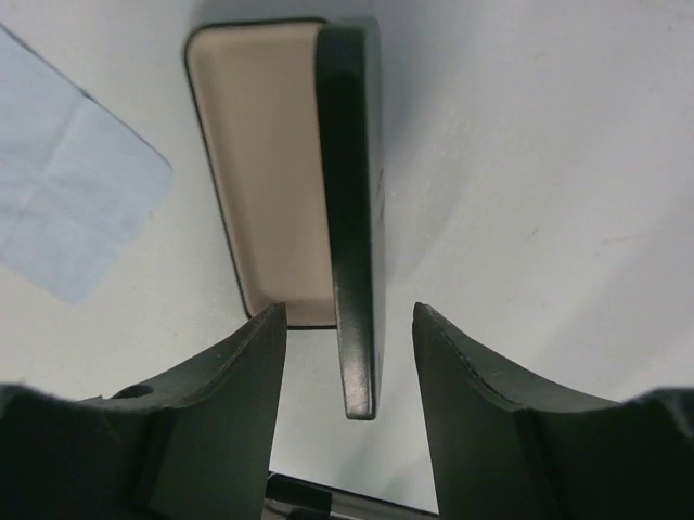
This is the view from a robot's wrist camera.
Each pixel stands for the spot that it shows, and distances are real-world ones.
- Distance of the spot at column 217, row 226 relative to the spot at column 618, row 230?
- 22.2 cm
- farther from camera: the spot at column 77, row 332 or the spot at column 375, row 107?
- the spot at column 77, row 332
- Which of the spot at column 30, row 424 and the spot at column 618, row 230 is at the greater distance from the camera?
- the spot at column 618, row 230
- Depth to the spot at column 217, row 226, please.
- 24.2 cm
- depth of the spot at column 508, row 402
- 6.5 cm
